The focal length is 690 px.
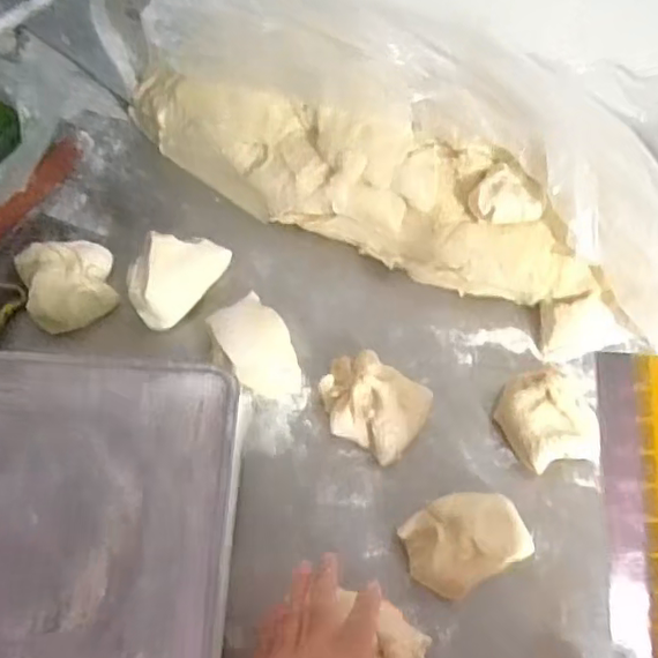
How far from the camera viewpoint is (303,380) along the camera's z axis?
0.613 meters

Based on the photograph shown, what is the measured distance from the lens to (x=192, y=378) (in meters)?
0.494

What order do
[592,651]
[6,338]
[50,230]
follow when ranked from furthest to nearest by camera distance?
[50,230], [6,338], [592,651]

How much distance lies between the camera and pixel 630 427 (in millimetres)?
448

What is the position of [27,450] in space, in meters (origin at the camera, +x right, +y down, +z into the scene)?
(-0.205, 0.083, 0.467)

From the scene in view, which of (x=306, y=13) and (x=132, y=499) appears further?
(x=306, y=13)

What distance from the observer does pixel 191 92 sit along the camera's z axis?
679 millimetres

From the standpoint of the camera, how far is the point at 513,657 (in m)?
0.521

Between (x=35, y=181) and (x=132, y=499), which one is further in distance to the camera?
(x=35, y=181)

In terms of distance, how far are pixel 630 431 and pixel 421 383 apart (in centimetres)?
20.8

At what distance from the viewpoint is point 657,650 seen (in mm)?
410

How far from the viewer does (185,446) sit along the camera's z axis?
477 millimetres

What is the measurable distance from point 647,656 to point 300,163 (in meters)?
0.484

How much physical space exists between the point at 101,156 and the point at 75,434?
0.374 m

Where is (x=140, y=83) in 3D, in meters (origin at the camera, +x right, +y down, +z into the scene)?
(-0.200, -0.260, 0.729)

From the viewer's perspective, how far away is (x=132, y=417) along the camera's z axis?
486 mm

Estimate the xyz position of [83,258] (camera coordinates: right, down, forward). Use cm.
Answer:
(-22.5, -6.5, 63.1)

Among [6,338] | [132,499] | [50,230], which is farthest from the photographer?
[50,230]

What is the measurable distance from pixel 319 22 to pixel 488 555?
516 millimetres

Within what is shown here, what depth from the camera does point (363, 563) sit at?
0.548 m

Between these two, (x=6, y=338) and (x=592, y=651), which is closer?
(x=592, y=651)

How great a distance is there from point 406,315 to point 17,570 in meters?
0.387

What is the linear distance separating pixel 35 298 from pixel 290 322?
0.226 m
